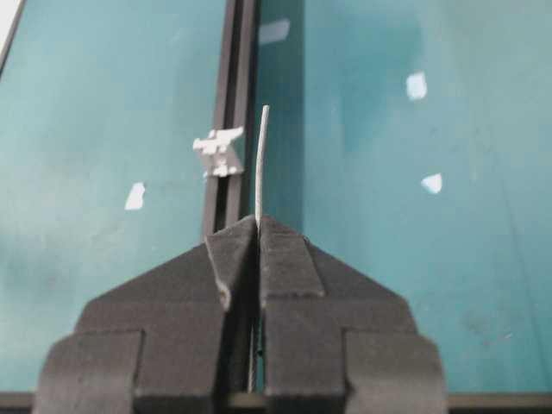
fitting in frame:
yes
